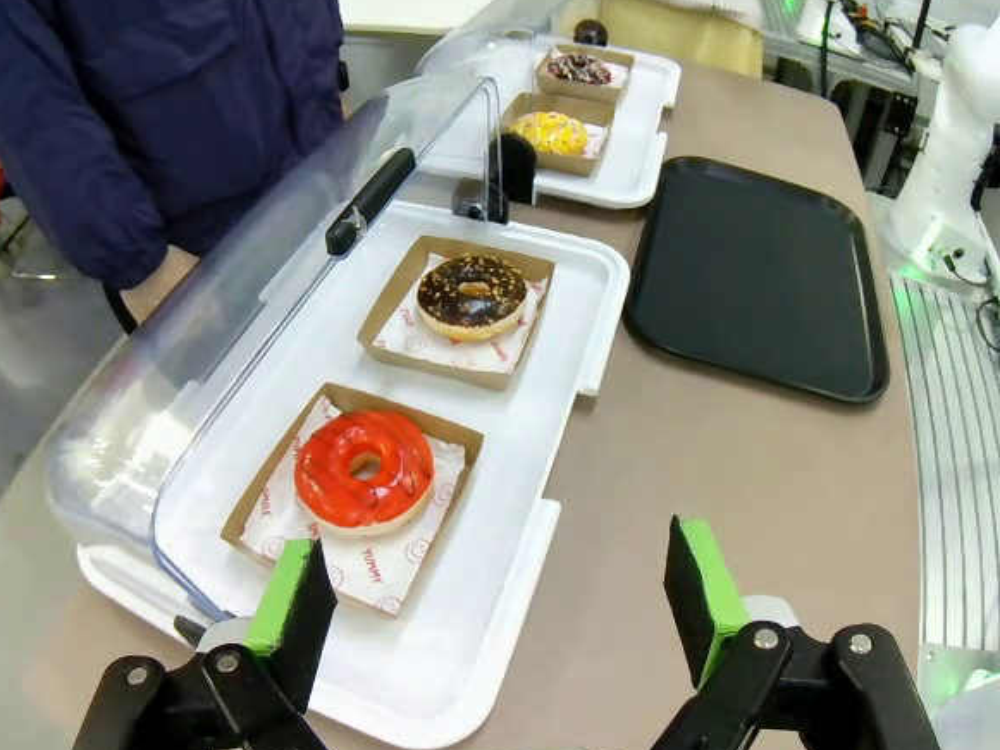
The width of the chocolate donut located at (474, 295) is 0.094 meters.
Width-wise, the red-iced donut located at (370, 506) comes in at 0.092 meters.
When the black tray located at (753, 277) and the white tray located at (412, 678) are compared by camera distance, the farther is the black tray.
